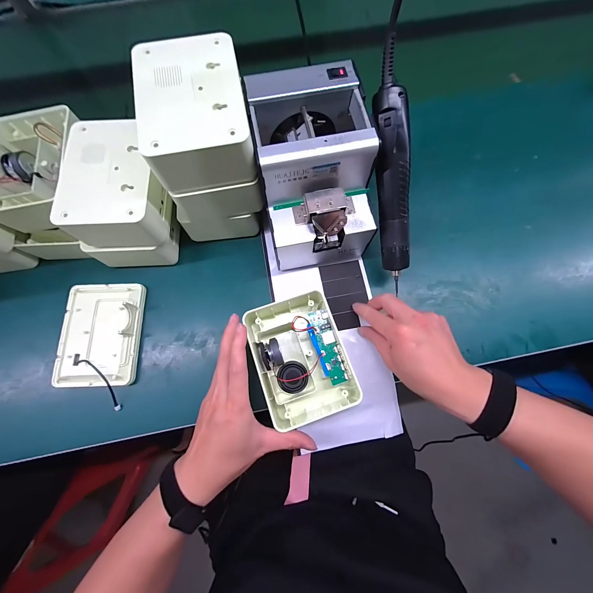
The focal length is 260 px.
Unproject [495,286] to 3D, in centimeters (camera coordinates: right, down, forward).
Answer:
(28.5, -1.5, 37.3)

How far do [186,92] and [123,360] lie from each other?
0.313m

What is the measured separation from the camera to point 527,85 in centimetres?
47.4

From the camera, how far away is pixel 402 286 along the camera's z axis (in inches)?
14.71

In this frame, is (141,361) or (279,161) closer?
(279,161)

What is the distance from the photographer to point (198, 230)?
36.1 cm

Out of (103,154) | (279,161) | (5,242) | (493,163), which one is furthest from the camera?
(493,163)

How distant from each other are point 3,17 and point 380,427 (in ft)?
3.344

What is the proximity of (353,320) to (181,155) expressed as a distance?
273 mm

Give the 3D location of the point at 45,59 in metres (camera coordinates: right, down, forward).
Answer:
(-0.589, -0.556, 0.610)

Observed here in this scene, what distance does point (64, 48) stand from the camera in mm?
595

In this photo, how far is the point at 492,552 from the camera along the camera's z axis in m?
0.868

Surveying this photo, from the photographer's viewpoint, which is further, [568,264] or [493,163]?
[493,163]

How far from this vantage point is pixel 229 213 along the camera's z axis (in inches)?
13.31

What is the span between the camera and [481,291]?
0.370 m

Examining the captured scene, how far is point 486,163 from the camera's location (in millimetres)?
425

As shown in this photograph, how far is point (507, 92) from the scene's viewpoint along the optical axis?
47.2 cm

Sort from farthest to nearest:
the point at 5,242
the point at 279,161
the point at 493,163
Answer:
the point at 493,163, the point at 5,242, the point at 279,161

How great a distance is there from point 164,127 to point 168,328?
0.240 meters

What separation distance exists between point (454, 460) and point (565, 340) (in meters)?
0.933

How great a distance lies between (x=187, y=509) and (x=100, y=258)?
0.321 m

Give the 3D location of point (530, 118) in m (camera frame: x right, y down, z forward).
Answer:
(0.408, -0.309, 0.452)

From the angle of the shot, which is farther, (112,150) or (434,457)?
(434,457)
